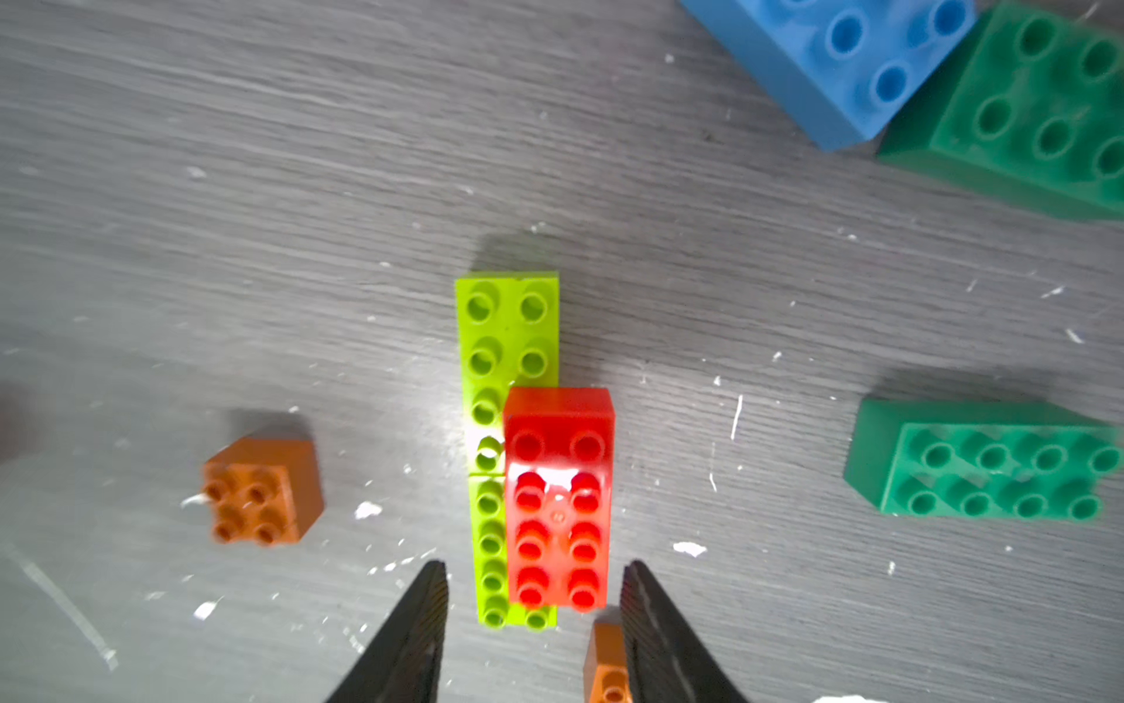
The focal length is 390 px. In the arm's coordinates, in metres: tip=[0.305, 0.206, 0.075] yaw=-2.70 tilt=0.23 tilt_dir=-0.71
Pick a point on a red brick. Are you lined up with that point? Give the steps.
Red brick: at (557, 518)
Spot straight below the gripper: (551, 514)
Error right in the picture ≈ 0.002 m
Error up in the picture ≈ -0.001 m
Picture right, in the arm's axes = (cos(yaw), sin(yaw)) = (cos(-2.70), sin(-2.70)) = (-0.904, -0.427)
Picture up, in the arm's axes = (-sin(yaw), cos(yaw)) = (0.427, -0.904)
Move = error right · picture right + error up · picture up = 0.002 · (-0.904, -0.427) + (-0.001) · (0.427, -0.904) = (-0.002, 0.000) m
Goal = tip + move = (0.305, 0.206) + (-0.002, 0.000) = (0.303, 0.206) m
Length of the move = √((-0.002)² + 0.000²) = 0.002 m
Lined up (within 0.02 m)? 0.002 < 0.02, so yes
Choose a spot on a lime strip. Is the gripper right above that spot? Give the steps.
Lime strip: at (507, 340)
Spot straight below the gripper: (551, 514)
Error right in the picture ≈ -0.016 m
Error up in the picture ≈ 0.046 m
Picture right, in the arm's axes = (cos(yaw), sin(yaw)) = (cos(-2.70), sin(-2.70)) = (-0.904, -0.427)
Picture up, in the arm's axes = (-sin(yaw), cos(yaw)) = (0.427, -0.904)
Move = error right · picture right + error up · picture up = -0.016 · (-0.904, -0.427) + 0.046 · (0.427, -0.904) = (0.034, -0.035) m
Goal = tip + move = (0.305, 0.206) + (0.034, -0.035) = (0.339, 0.171) m
Length of the move = √(0.034² + (-0.035)²) = 0.049 m
Lined up (within 0.02 m)? 0.049 ≥ 0.02, so no
